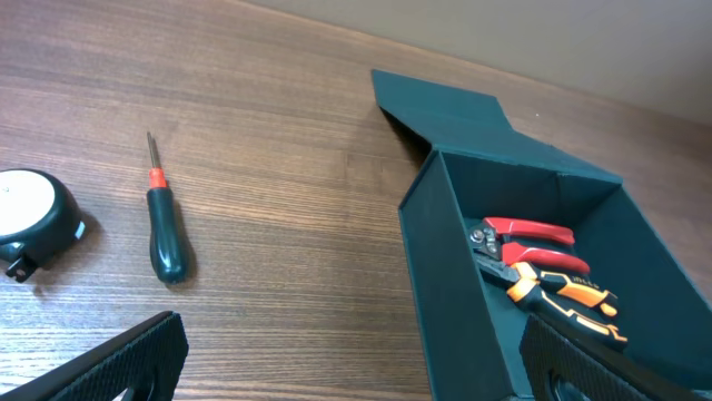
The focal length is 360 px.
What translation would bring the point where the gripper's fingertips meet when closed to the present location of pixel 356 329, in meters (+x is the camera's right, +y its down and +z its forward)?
(0.001, 0.057, 0.160)

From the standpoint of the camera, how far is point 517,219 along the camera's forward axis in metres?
0.35

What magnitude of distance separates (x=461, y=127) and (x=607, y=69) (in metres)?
0.42

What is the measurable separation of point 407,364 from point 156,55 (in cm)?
39.2

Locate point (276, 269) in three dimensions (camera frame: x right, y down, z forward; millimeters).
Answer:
(-59, 50, 267)

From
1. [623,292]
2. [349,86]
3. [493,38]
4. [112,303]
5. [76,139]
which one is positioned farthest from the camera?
[493,38]

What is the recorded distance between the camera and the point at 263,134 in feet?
1.16

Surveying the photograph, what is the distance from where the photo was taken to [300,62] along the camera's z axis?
452mm

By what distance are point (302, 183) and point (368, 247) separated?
0.09 m

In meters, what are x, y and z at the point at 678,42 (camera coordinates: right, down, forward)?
(0.534, -0.262, 0.593)

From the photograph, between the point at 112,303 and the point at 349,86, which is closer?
the point at 112,303

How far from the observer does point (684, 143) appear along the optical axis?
648 millimetres

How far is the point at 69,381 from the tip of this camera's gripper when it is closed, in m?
0.06

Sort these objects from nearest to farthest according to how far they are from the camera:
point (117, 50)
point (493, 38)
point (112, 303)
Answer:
point (112, 303) → point (117, 50) → point (493, 38)

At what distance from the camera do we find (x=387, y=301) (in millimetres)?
276

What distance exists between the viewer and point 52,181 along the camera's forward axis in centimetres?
22.0

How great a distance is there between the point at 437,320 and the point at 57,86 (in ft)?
1.24

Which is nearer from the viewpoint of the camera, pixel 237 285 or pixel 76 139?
pixel 237 285

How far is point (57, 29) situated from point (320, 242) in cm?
35.3

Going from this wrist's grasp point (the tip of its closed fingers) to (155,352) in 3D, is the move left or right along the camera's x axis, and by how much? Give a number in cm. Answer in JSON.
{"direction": "left", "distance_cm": 4.5}

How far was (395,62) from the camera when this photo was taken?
1.713ft

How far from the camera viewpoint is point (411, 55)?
551 millimetres

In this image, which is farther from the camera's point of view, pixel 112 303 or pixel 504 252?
pixel 504 252

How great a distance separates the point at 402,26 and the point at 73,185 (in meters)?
0.48

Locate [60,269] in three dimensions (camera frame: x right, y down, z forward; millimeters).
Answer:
(-186, 43, 225)

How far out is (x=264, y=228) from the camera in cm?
28.6

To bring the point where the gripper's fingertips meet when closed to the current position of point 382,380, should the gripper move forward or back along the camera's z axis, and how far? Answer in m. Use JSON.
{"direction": "forward", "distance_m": 0.143}
